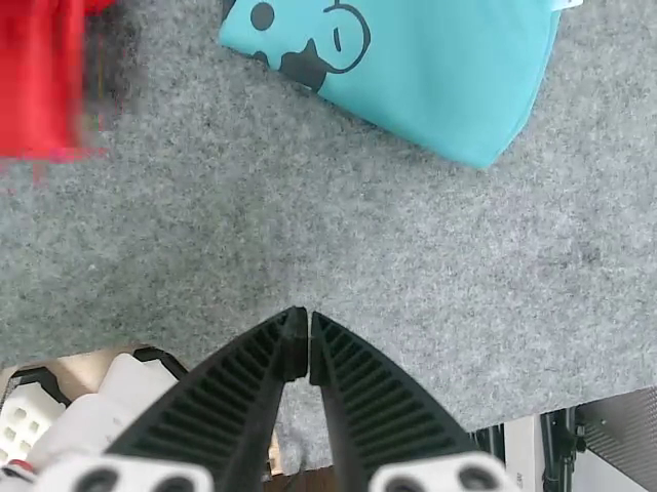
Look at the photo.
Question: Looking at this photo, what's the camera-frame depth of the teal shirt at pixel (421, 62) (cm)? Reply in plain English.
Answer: The teal shirt at pixel (421, 62) has a depth from the camera of 21.4 centimetres.

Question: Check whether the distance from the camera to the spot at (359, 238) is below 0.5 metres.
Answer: yes

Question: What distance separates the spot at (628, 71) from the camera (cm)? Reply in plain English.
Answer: The distance between the lens and the spot at (628, 71) is 26.8 centimetres.

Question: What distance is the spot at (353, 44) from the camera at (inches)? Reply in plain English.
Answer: In camera coordinates, the spot at (353, 44) has a depth of 8.1 inches.

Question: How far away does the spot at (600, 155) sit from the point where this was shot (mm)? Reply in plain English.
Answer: The camera sees the spot at (600, 155) at a depth of 274 millimetres.

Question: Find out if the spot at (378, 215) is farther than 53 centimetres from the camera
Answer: no

